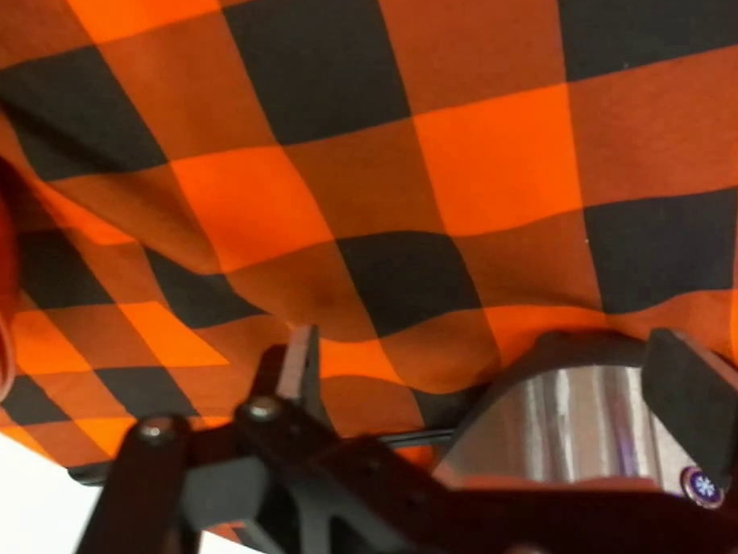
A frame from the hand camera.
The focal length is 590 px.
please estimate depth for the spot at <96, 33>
The spot at <96, 33> sits about 162 millimetres away.
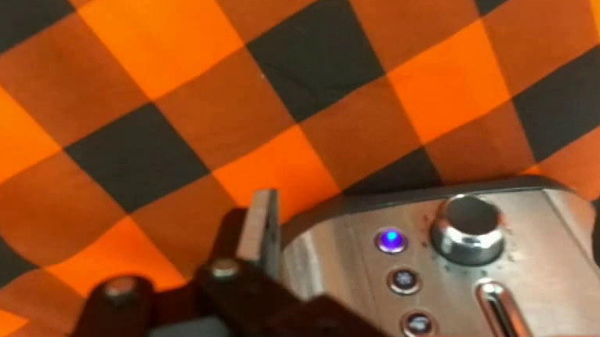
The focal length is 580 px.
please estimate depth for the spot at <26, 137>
The spot at <26, 137> sits about 214 millimetres away.
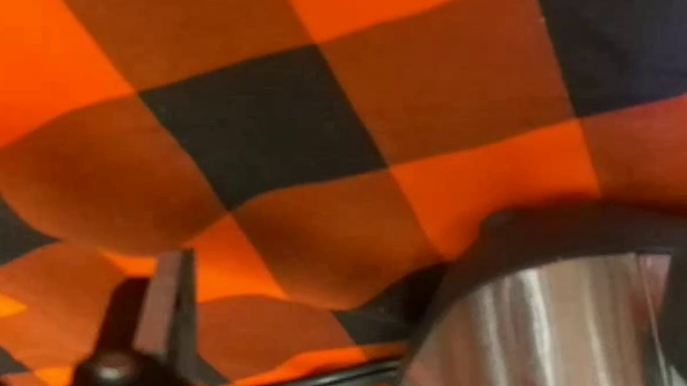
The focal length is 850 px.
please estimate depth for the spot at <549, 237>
The spot at <549, 237> sits about 183 millimetres away.
